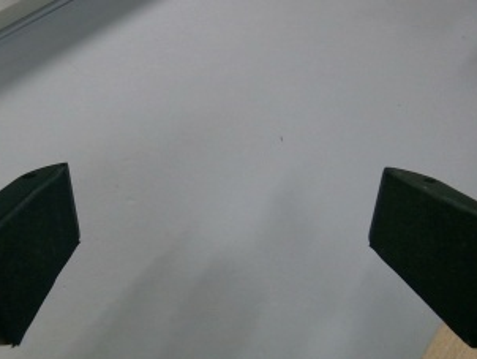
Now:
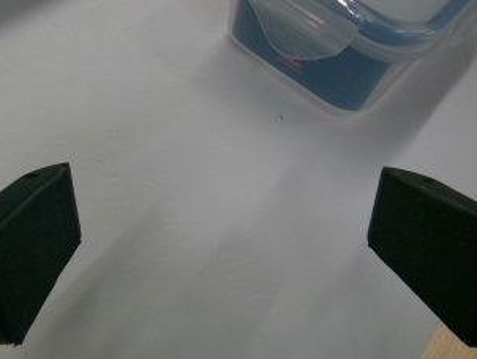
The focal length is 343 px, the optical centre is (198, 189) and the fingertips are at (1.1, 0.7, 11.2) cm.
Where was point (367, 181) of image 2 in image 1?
[367, 189]
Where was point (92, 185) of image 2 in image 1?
[110, 208]
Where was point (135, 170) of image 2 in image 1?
[148, 192]
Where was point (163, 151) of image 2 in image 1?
[173, 174]
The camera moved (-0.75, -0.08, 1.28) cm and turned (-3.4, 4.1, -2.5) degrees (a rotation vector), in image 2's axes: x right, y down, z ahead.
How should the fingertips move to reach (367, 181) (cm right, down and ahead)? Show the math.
Same point in image 1: (367, 189)
Lens distortion: small
With the camera's turn undone = (367, 189) rotated by (3.4, -4.1, 2.5) degrees = (338, 176)
Shift in x = 338 − 367 = -29 px
Pixels from centre = 338 − 198 = 140 px
Depth = (focal length × move right − pixels from centre × move ahead) / shift = (343 × (-0.75) − 140 × 1.28) / (-29) = (-257.25 − 179.2) / (-29) = -436.45 / (-29) = 15.0 cm
Right of the camera = (x − centre x) × depth / focal length = (367 − 198) × 15.0 / 343 = 7.4 cm
Down from the camera = (y − centre y) × depth / focal length = (181 − 189) × 15.0 / 343 = -0.3 cm
Offset = (right, down, depth) − fingertips = (7.4, -0.3, 15.0) − (1.1, 0.7, 11.2) = (6.3, -1.0, 3.8) cm
Between the fingers? no
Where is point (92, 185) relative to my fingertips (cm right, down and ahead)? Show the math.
Same point in image 1: (110, 208)
Lens distortion: small
With the camera's turn undone = (110, 208) rotated by (3.4, -4.1, 2.5) degrees = (83, 183)
Shift in x = 83 − 92 = -9 px, too small to triangulate
Estimated depth ≈ 13.2 cm
Right of the camera = (x − centre x) × depth / focal length = (92 − 198) × 13.2 / 343 = -4.1 cm
Down from the camera = (y − centre y) × depth / focal length = (185 − 189) × 13.2 / 343 = -0.2 cm
Offset = (right, down, depth) − fingertips = (-4.1, -0.2, 13.2) − (1.1, 0.7, 11.2) = (-5.2, -0.9, 2.0) cm
Between the fingers? no
